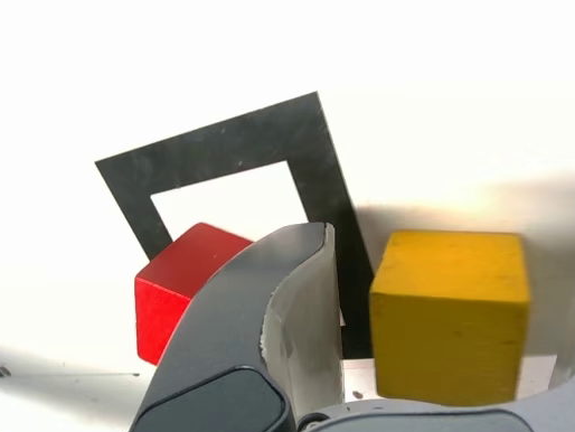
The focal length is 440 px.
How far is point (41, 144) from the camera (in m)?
0.17
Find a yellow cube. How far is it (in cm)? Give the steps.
Position in the image: (452, 316)
Edge pixels: (371, 315), (528, 321)
Apparent size = sqrt((528 - 371)^2 + (321 - 315)^2) = 157 px
True size: about 3.9 cm
Distance from the camera = focal length * true size / apparent size = 440 * 3.9 / 157 = 10.9 cm
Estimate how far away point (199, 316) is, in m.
0.09
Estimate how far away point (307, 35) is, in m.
0.12
